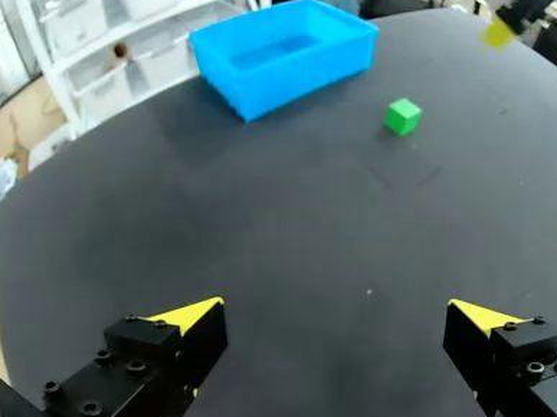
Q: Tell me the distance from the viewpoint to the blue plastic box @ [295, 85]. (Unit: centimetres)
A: Roughly 36.4 centimetres.
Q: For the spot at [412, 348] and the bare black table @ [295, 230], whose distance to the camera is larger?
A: The bare black table @ [295, 230].
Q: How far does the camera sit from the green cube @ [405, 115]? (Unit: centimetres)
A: Roughly 31.7 centimetres.
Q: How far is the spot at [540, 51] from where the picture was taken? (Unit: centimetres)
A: Roughly 136.1 centimetres.
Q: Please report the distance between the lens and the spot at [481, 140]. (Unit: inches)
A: Roughly 13.0 inches.
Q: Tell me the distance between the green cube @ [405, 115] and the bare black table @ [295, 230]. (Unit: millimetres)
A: Roughly 185 millimetres.
